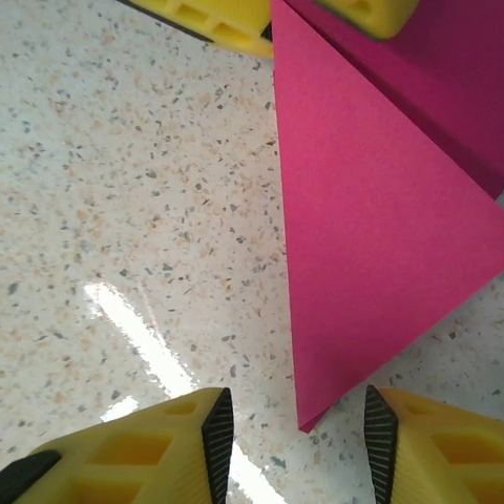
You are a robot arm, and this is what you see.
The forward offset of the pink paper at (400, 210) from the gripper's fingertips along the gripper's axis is 6 centimeters.
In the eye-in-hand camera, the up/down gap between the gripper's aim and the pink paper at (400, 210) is 3 centimeters up.
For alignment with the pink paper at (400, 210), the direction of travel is right.
